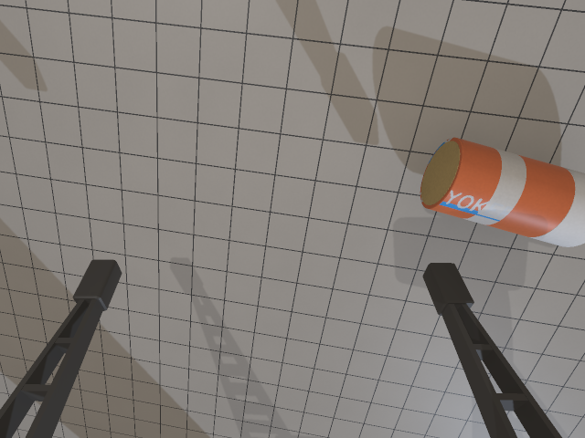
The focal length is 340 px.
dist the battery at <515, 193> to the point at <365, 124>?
Around 5.4 cm.
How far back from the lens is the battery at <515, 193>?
I'd say 11.4 cm.
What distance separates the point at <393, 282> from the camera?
Its depth is about 15.8 cm.
